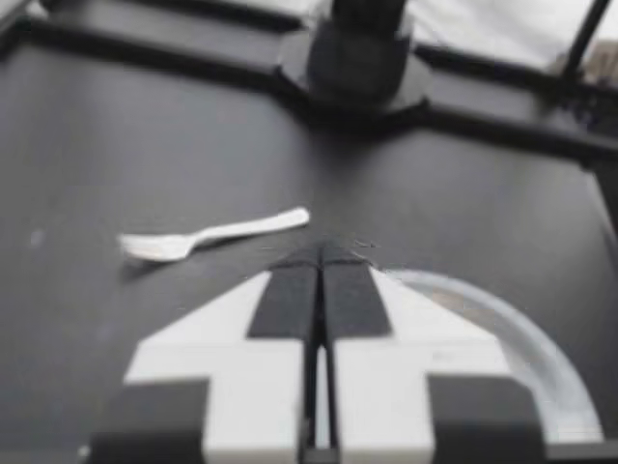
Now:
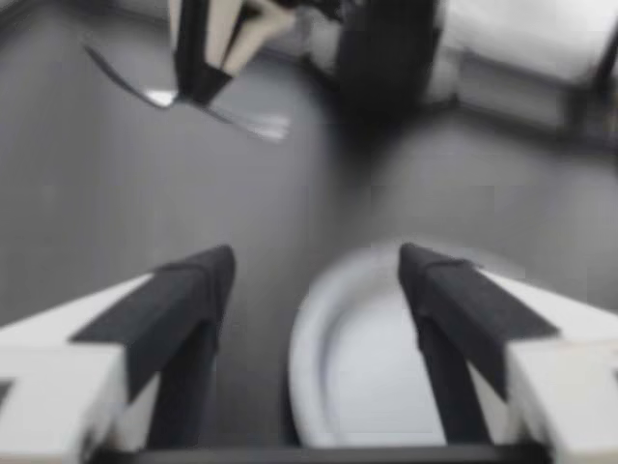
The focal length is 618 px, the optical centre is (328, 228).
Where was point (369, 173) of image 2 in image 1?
[340, 188]
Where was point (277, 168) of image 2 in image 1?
[251, 189]
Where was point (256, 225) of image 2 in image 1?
[231, 254]
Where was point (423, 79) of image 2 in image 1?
[392, 85]
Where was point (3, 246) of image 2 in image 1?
out of view
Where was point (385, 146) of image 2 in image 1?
[356, 157]
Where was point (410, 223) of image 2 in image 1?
[379, 240]
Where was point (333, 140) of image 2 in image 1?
[305, 154]
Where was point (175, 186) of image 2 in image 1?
[152, 216]
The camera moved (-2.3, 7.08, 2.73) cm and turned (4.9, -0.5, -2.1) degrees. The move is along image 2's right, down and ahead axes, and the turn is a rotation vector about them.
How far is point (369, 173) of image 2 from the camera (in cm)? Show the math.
Match in image 1: (340, 188)
Lens distortion: small
With the camera's turn undone = (340, 188) rotated by (-4.9, 0.5, 2.1) degrees = (346, 241)
Shift in y = 241 - 173 = 68 px
Pixels from centre = 241 - 228 = 13 px
Depth = (focal length * move down - pixels from centre * move ahead) / shift = (618 * 7.08 - 13 * 2.73) / 68 = (4375.44 - 35.49) / 68 = 4339.95 / 68 = 63.8 cm
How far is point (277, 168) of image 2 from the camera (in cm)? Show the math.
Match in image 1: (251, 189)
Lens distortion: small
With the camera's turn undone = (251, 189) rotated by (-4.9, 0.5, 2.1) degrees = (257, 239)
Shift in y = 239 - 168 = 71 px
Pixels from centre = 239 - 228 = 11 px
Depth = (focal length * move down - pixels from centre * move ahead) / shift = (618 * 7.08 - 11 * 2.73) / 71 = (4375.44 - 30.03) / 71 = 4345.41 / 71 = 61.2 cm
